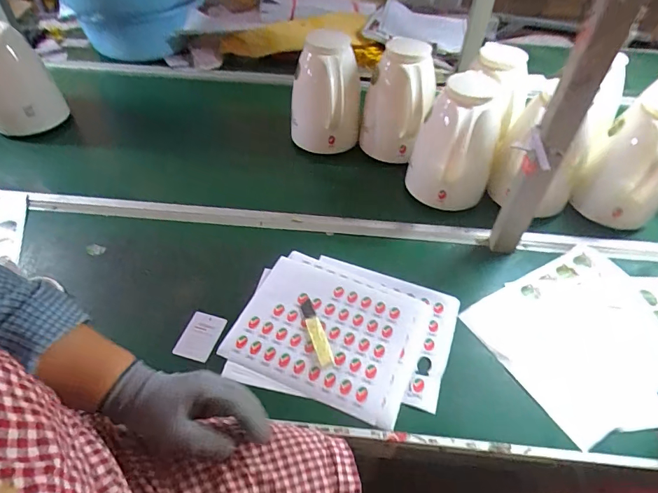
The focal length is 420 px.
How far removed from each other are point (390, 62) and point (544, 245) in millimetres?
390

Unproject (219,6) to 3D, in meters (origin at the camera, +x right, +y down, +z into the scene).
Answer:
(-0.234, -0.512, 0.887)

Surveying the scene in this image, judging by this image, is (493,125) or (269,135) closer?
(493,125)

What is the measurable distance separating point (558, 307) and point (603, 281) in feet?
0.315

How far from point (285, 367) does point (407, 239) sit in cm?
28.5

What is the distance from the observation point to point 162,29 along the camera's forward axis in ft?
3.145

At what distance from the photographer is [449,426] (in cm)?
50.0

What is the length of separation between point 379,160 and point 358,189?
0.244ft

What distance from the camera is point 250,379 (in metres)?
0.531

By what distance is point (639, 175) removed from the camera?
2.092 feet

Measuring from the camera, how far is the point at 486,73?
649mm

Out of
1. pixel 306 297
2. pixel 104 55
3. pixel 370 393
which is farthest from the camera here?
pixel 104 55

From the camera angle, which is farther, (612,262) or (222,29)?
(222,29)

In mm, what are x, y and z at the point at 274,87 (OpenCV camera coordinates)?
(-109, -321, 836)

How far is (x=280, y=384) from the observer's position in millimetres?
527

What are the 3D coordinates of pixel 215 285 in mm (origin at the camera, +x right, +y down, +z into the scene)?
(-168, 58, 618)

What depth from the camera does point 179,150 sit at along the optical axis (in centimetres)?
106.8

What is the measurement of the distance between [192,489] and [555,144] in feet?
1.902

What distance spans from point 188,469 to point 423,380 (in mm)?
292

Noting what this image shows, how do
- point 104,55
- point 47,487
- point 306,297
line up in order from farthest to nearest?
1. point 104,55
2. point 306,297
3. point 47,487

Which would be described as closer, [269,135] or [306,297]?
[306,297]

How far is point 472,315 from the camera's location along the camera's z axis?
0.601 metres

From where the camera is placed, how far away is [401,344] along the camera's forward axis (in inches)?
22.21
